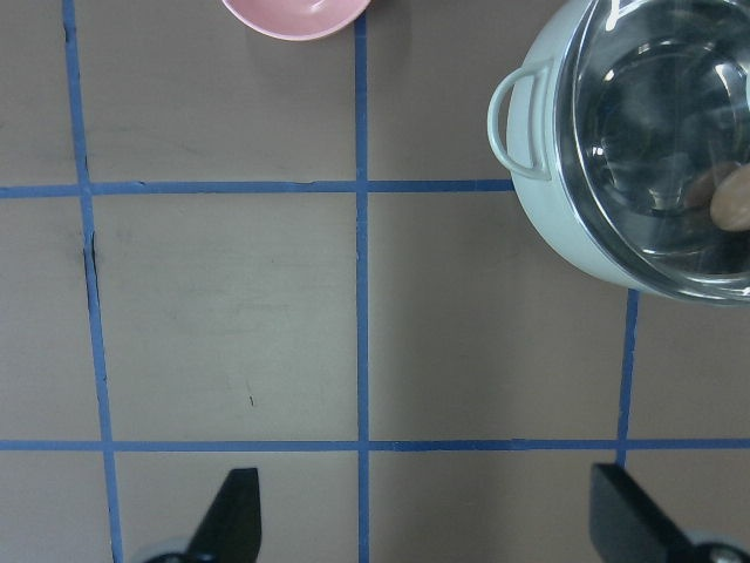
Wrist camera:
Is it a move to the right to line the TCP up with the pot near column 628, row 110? Yes
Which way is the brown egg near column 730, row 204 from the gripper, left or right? Right
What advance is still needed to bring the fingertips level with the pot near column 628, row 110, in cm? 26.9cm
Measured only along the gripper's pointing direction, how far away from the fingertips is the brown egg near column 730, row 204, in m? 0.245m
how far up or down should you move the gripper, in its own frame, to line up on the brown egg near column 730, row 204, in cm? Up 9.0cm
